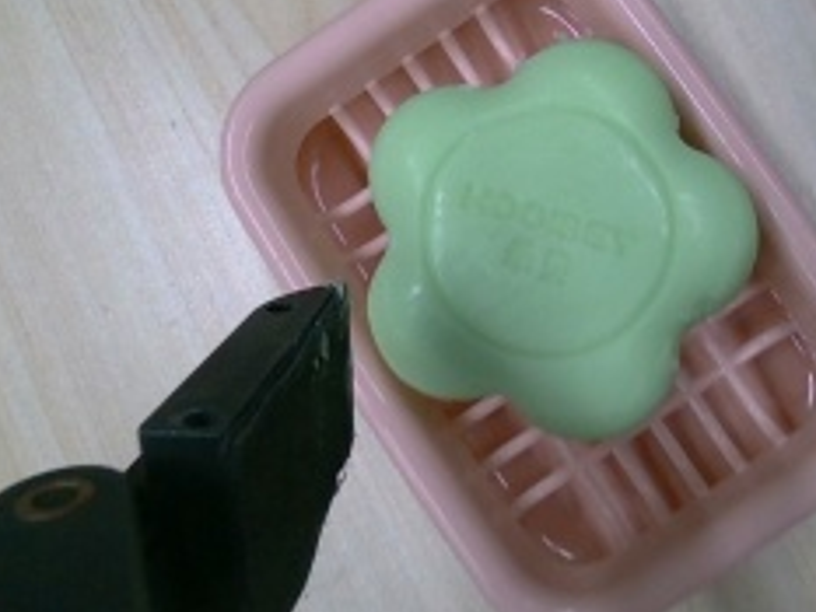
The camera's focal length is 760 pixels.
**Confirm or deny: the green flower-shaped soap bar at [572, 229] is wider than 8 centimeters.
A. Yes
B. No**
B.

**Please tell me whether the green flower-shaped soap bar at [572, 229] or the soap dish at [593, 529] is farther from the camera.
A. the green flower-shaped soap bar
B. the soap dish**
B.

**What is the direct line distance between the green flower-shaped soap bar at [572, 229] and the soap dish at [593, 529]?
A. 6.5 centimeters
B. 11.2 centimeters**
A.

